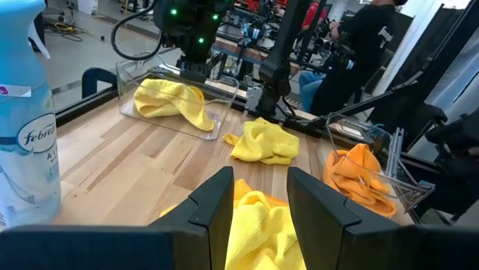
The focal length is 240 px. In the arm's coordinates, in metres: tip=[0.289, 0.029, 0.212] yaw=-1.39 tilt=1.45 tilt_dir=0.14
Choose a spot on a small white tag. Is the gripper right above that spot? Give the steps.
Small white tag: pixel (16, 91)
Going straight down, the gripper lands: below the picture
Gap right in the picture ~ -0.191 m
Gap up in the picture ~ 0.103 m
Picture right, in the arm's axes = (cos(yaw), sin(yaw)) = (cos(-1.39), sin(-1.39)) = (0.180, -0.984)
Picture up, in the arm's axes = (-sin(yaw), cos(yaw)) = (0.984, 0.180)
Move = gap right * picture right + gap up * picture up = -0.191 * (0.180, -0.984) + 0.103 * (0.984, 0.180) = (0.067, 0.206) m
Target = tip + move = (0.289, 0.029) + (0.067, 0.206) = (0.356, 0.235) m
Length of the move = sqrt(0.067**2 + 0.206**2) = 0.217 m
Lined up (within 0.02 m)? 0.217 >= 0.02, so no
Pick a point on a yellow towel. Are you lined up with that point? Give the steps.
Yellow towel: pixel (165, 97)
Going straight down, the gripper lands: below the picture
Gap right in the picture ~ -0.137 m
Gap up in the picture ~ 0.397 m
Picture right, in the arm's axes = (cos(yaw), sin(yaw)) = (cos(-1.39), sin(-1.39)) = (0.180, -0.984)
Picture up, in the arm's axes = (-sin(yaw), cos(yaw)) = (0.984, 0.180)
Move = gap right * picture right + gap up * picture up = -0.137 * (0.180, -0.984) + 0.397 * (0.984, 0.180) = (0.366, 0.206) m
Target = tip + move = (0.289, 0.029) + (0.366, 0.206) = (0.655, 0.235) m
Length of the move = sqrt(0.366**2 + 0.206**2) = 0.420 m
Lined up (within 0.02 m)? 0.420 >= 0.02, so no
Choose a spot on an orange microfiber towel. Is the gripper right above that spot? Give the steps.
Orange microfiber towel: pixel (353, 180)
Going straight down, the gripper lands: below the picture
Gap right in the picture ~ 0.276 m
Gap up in the picture ~ 0.310 m
Picture right, in the arm's axes = (cos(yaw), sin(yaw)) = (cos(-1.39), sin(-1.39)) = (0.180, -0.984)
Picture up, in the arm's axes = (-sin(yaw), cos(yaw)) = (0.984, 0.180)
Move = gap right * picture right + gap up * picture up = 0.276 * (0.180, -0.984) + 0.310 * (0.984, 0.180) = (0.355, -0.216) m
Target = tip + move = (0.289, 0.029) + (0.355, -0.216) = (0.644, -0.187) m
Length of the move = sqrt(0.355**2 + (-0.216)**2) = 0.416 m
Lined up (within 0.02 m)? 0.416 >= 0.02, so no
